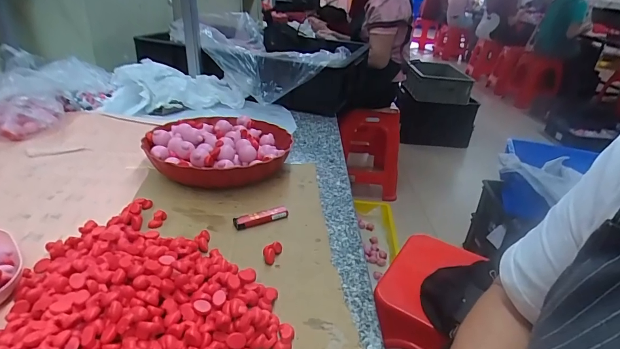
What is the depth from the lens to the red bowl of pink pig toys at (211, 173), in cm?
61.7
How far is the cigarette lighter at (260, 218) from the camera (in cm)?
49.4
